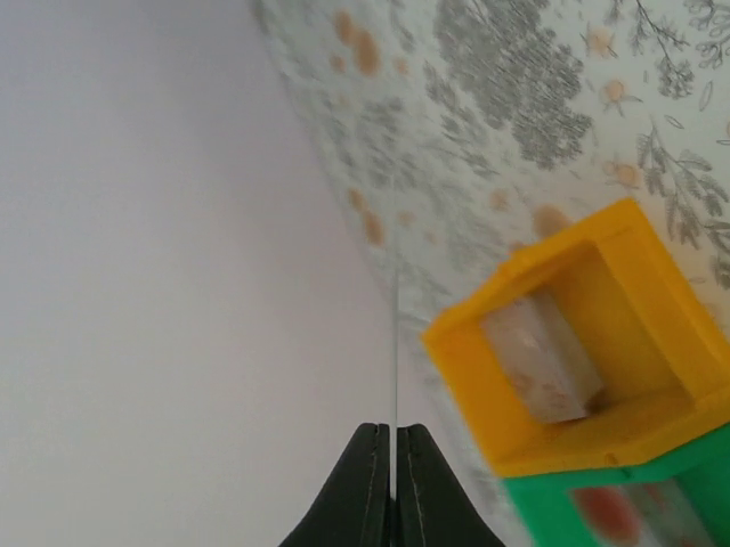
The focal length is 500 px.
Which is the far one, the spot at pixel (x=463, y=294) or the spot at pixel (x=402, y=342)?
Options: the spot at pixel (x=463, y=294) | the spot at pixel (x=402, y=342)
the spot at pixel (x=402, y=342)
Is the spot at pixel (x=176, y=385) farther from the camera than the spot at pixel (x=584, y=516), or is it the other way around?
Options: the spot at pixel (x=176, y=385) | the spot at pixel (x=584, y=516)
the spot at pixel (x=176, y=385)
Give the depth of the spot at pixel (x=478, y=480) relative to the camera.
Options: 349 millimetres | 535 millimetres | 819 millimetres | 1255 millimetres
535 millimetres
